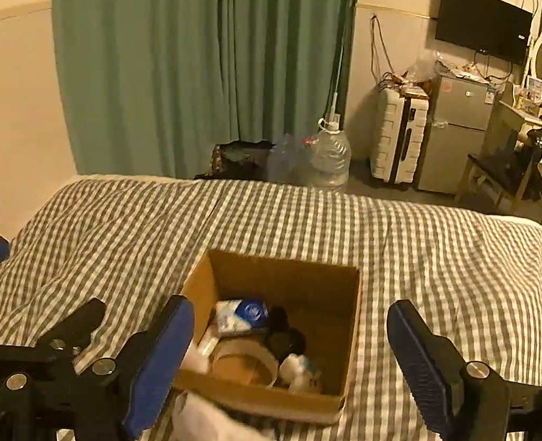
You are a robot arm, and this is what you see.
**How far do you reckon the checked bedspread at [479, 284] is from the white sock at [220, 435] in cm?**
44.5

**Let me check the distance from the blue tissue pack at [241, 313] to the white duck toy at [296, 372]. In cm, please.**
12.7

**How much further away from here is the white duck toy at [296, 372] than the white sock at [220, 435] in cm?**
7.2

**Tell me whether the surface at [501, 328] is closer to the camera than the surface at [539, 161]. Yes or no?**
yes

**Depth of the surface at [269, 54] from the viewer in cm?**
216.0

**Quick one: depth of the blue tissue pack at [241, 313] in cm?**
46.3

